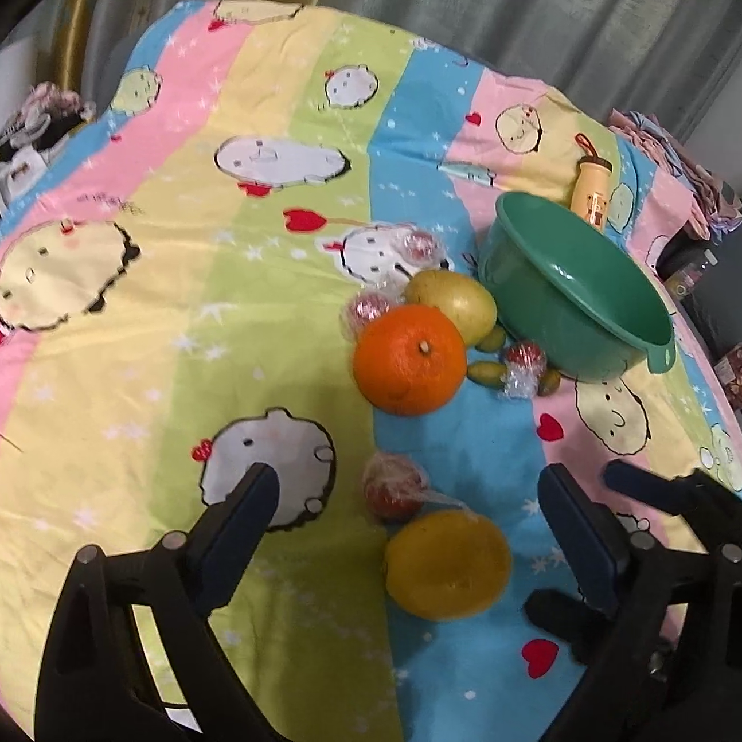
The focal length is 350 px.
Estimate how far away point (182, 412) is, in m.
0.159
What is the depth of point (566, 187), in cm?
53.8
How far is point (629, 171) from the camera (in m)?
0.548
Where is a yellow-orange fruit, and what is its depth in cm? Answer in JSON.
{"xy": [447, 563], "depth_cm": 12.5}
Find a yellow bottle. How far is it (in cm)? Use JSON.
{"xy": [590, 194], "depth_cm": 48.9}
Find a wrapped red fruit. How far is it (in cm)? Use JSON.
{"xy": [393, 486], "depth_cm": 15.2}
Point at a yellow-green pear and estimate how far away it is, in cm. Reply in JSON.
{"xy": [456, 304], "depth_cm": 22.1}
